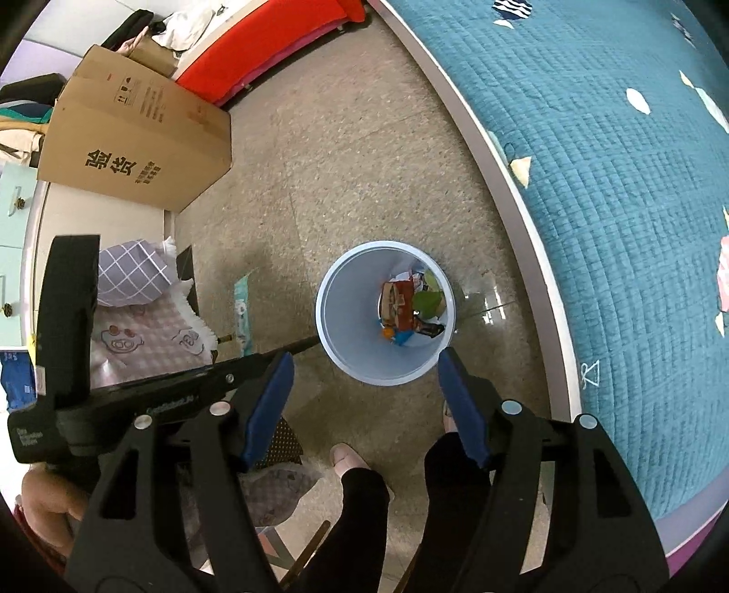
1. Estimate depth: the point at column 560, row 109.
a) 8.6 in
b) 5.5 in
a
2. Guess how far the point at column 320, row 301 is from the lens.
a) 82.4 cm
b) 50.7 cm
b
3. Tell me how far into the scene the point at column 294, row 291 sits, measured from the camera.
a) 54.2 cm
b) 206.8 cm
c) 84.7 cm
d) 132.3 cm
c
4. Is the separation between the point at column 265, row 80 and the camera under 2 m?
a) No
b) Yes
b
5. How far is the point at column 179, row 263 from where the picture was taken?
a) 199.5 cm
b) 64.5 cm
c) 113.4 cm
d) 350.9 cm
c
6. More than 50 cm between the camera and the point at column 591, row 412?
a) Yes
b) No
b
